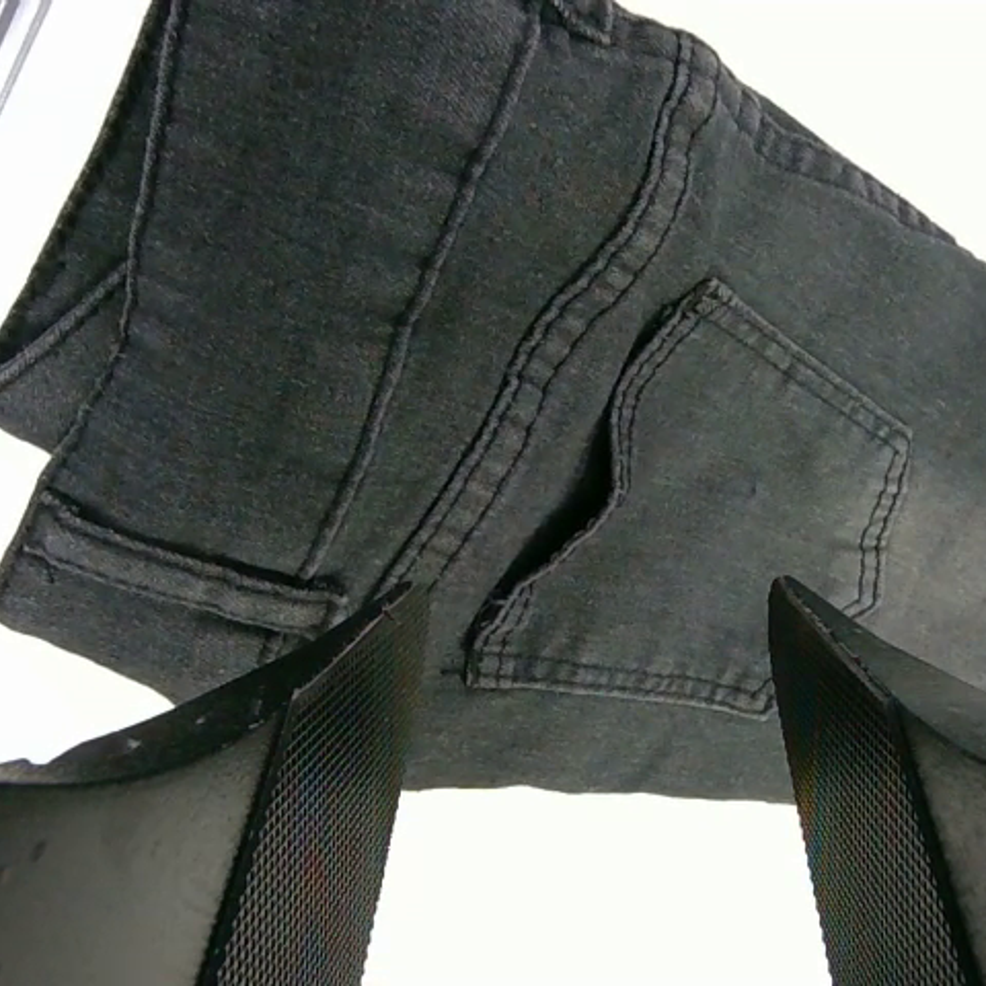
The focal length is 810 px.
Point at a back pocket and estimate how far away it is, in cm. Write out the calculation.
Location: (759, 471)
Edges: (627, 696), (821, 366)
Apparent span = √((821 − 627)² + (696 − 366)²) = 383 px
Real span ≈ 11.7 cm
Depth = focal length × real span / apparent span = 810 × 11.7 / 383 = 24.7 cm
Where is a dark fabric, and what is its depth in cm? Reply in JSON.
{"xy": [475, 298], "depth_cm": 16.4}
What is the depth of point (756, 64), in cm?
21.7
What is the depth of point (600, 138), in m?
0.160
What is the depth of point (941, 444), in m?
0.275
